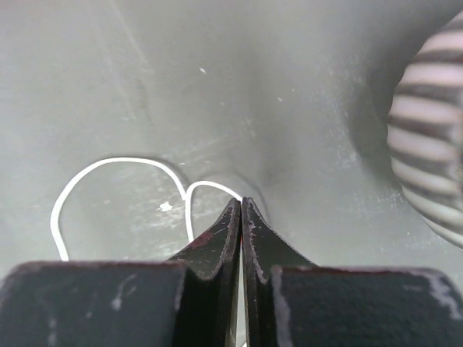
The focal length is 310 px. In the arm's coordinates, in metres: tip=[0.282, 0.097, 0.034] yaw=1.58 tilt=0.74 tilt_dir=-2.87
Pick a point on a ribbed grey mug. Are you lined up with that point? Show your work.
Ribbed grey mug: pixel (444, 113)
Going straight down, the gripper lands at: (251, 192)
Offset right in the image ≈ 0.068 m
Offset up in the image ≈ 0.044 m
Image right, in the arm's axes = (cos(yaw), sin(yaw)) = (cos(1.58), sin(1.58)) = (-0.009, 1.000)
Image up, in the arm's axes = (-sin(yaw), cos(yaw)) = (-1.000, -0.009)
Move = offset right * image right + offset up * image up = 0.068 * (-0.009, 1.000) + 0.044 * (-1.000, -0.009) = (-0.045, 0.068) m
Target = tip + move = (0.282, 0.097) + (-0.045, 0.068) = (0.237, 0.165) m
Distance to move = sqrt((-0.045)^2 + 0.068^2) = 0.082 m
Lined up (within 0.02 m)? 0.082 >= 0.02, so no
